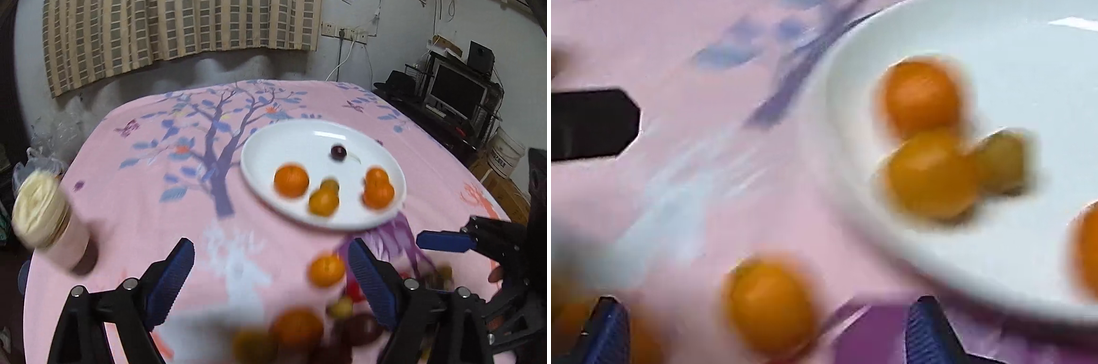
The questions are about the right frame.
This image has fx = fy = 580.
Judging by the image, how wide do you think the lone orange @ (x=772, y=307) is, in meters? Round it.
It measures about 0.03m.

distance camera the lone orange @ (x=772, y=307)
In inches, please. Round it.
Around 8in.

